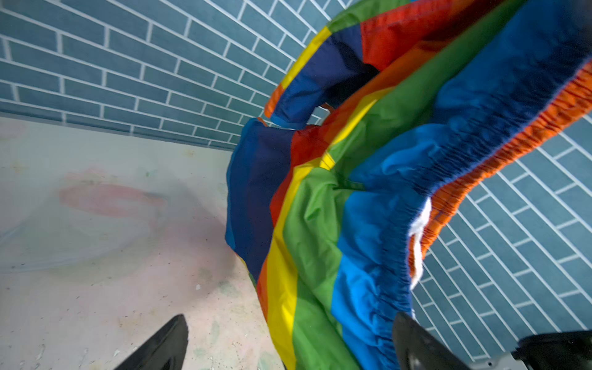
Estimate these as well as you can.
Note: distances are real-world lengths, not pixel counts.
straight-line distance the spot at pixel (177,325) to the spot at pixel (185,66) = 0.574m
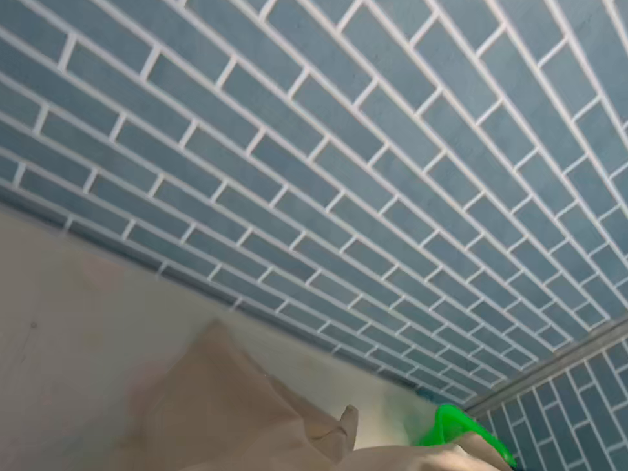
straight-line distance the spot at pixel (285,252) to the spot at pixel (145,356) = 0.233m
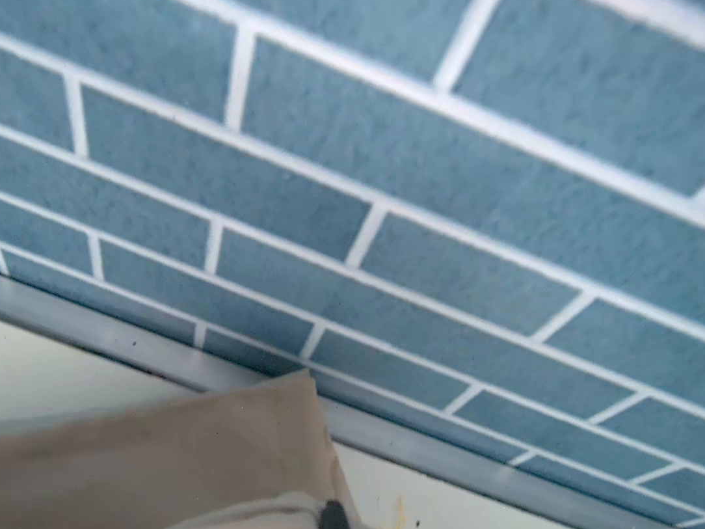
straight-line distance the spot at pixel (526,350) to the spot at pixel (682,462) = 0.125m
